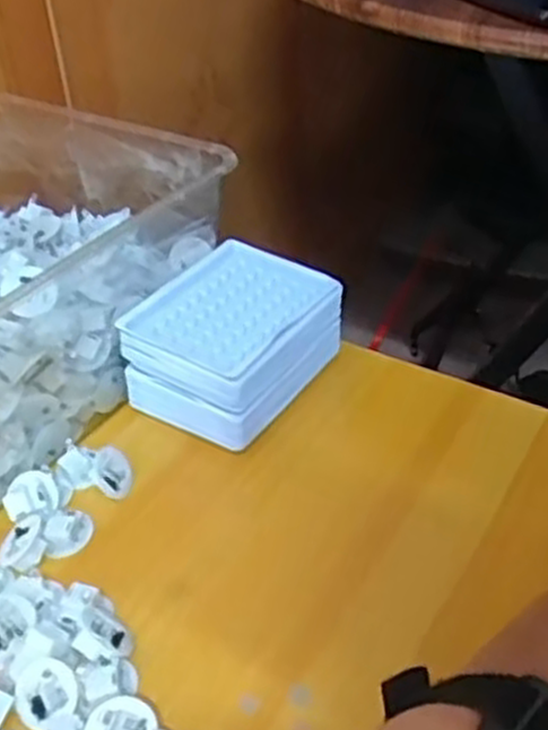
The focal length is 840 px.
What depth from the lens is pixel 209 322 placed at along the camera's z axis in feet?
1.853

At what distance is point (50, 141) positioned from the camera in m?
0.702

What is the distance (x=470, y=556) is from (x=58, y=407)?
276mm

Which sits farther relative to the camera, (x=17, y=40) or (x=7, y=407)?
(x=17, y=40)

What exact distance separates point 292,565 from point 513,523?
0.475ft

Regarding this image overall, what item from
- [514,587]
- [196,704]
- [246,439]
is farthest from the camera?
[246,439]

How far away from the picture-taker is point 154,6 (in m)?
0.864

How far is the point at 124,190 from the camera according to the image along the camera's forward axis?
2.212 ft

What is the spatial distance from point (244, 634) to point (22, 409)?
0.640ft

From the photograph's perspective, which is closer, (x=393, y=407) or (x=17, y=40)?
(x=393, y=407)

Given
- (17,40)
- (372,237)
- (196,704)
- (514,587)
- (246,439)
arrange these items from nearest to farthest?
(196,704) → (514,587) → (246,439) → (17,40) → (372,237)

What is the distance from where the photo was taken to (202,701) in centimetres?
43.0

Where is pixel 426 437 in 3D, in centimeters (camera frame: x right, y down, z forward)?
(10.6, 4.9, 57.9)

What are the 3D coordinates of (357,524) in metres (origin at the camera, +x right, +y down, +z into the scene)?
(0.052, 0.097, 0.523)

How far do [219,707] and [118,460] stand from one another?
0.574 feet

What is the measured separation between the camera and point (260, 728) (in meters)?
0.422

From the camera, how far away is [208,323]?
0.563m

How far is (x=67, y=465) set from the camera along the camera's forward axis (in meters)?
0.550

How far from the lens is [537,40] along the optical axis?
21.20 inches

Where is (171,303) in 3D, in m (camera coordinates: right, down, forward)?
(-0.069, -0.043, 0.575)

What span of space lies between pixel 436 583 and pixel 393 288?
3.680 ft

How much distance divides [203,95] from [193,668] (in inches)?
27.99

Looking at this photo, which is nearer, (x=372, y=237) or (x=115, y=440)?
(x=115, y=440)
